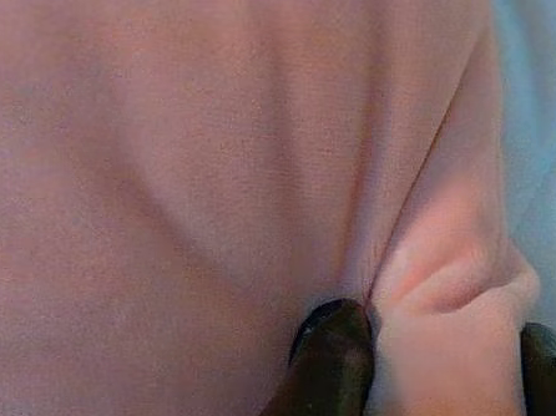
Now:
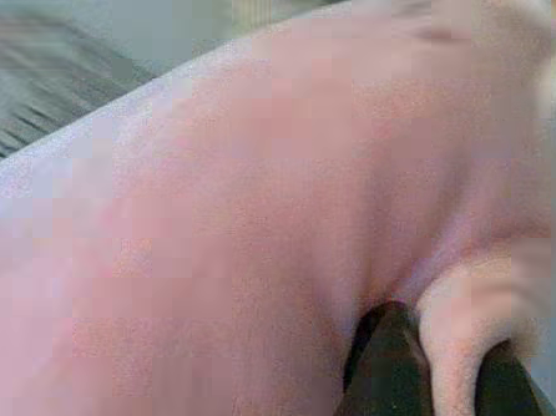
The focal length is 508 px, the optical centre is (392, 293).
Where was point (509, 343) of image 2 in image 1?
on the gripper
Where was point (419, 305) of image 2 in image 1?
moved
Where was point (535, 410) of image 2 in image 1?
on the gripper
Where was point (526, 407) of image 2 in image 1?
on the gripper
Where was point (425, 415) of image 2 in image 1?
on the gripper
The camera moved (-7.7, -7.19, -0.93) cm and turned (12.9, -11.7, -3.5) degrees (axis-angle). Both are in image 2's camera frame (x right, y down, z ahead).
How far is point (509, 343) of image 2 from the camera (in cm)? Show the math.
Match in image 1: it moves with the camera, so can't triangulate
Depth ≈ 8.0 cm
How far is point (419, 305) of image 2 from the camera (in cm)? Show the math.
Match in image 1: it moved, so can't triangulate
Depth ≈ 9.1 cm
